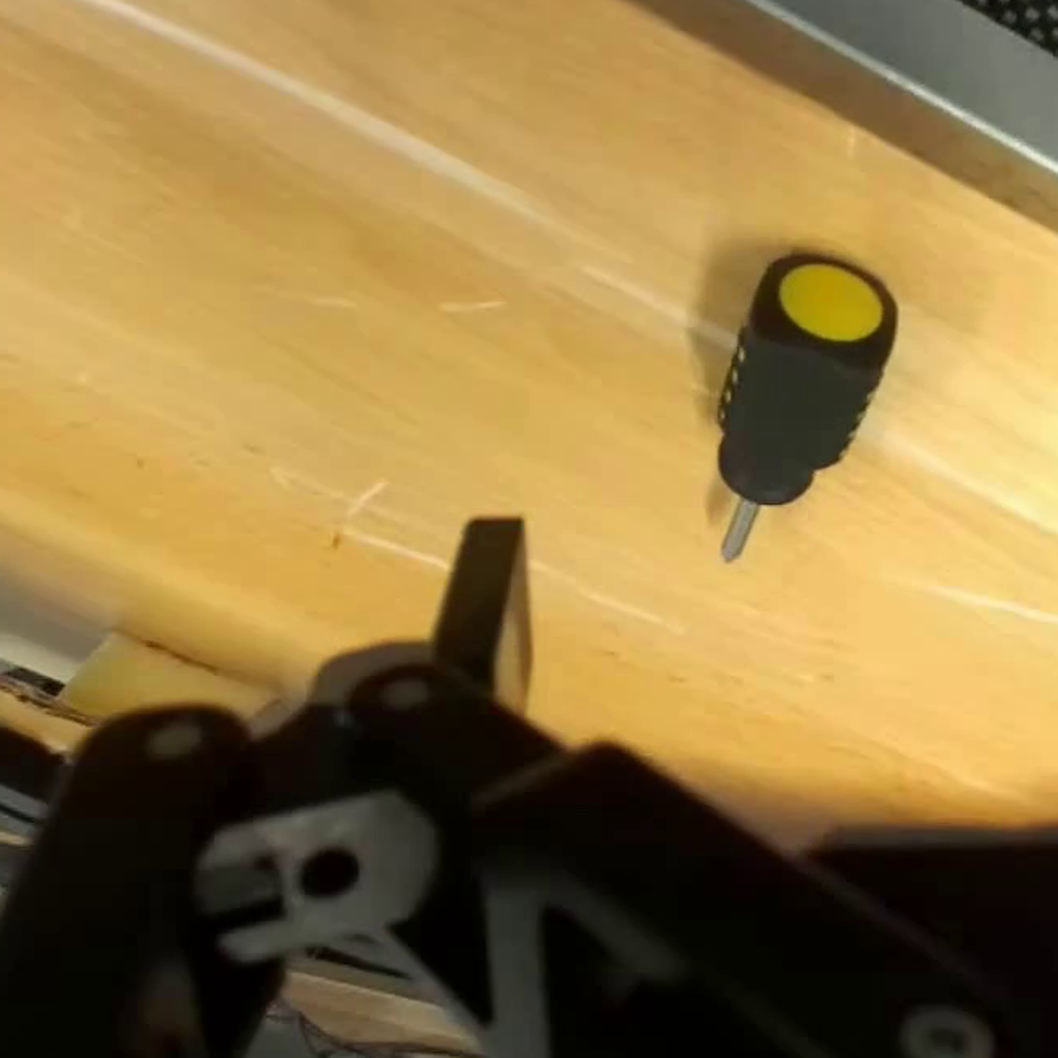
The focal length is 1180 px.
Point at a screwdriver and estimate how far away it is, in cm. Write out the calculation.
Pixel: (799, 392)
Endpoints: (722, 386), (854, 434)
Size in pixels = sqrt((854 - 722)^2 + (434 - 386)^2) = 140 px
Actual size: about 2.9 cm
Depth = focal length * actual size / size in pixels = 1180 * 2.9 / 140 = 24.4 cm
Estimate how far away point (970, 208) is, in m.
0.231
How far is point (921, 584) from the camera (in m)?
0.332
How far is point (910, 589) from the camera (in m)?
0.335
